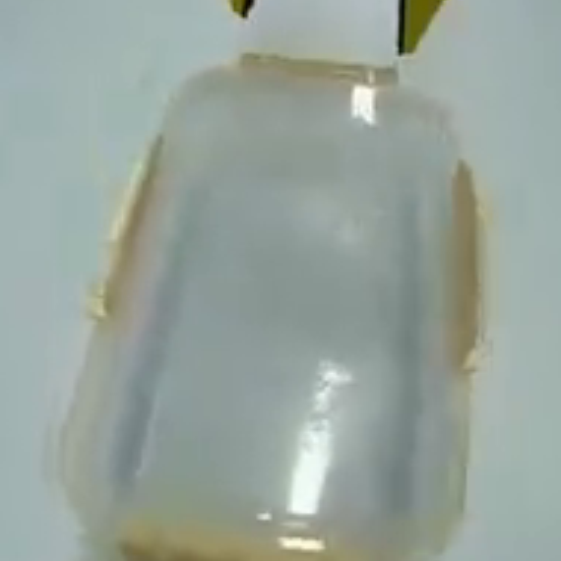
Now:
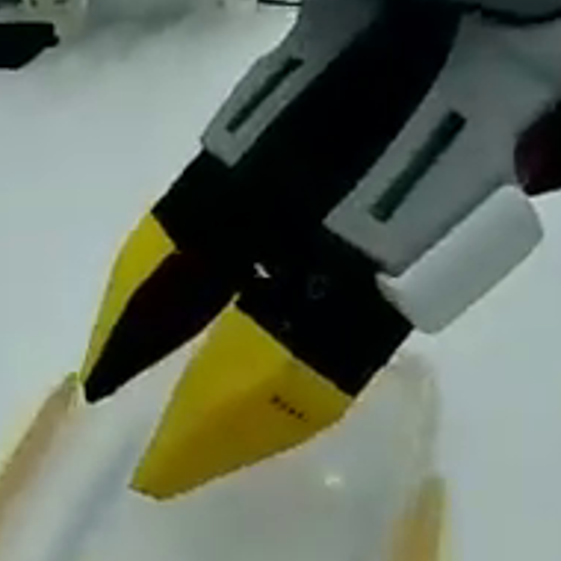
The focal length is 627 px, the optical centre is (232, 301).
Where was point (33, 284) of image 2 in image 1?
[59, 110]
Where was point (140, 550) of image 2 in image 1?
[214, 304]
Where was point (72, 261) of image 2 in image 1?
[89, 84]
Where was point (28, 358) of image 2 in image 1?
[72, 170]
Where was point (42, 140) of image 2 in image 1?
out of view
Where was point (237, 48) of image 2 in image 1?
out of view
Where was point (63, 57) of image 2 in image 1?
out of view
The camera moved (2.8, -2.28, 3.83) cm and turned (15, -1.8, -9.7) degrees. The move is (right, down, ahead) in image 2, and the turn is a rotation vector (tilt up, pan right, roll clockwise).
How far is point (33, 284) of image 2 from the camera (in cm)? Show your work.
Match in image 1: (59, 110)
Lens distortion: too large to triangulate
Depth by eye ≈ 30.8 cm
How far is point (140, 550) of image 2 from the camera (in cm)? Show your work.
Match in image 1: (214, 304)
Lens distortion: too large to triangulate
Depth by eye ≈ 21.3 cm
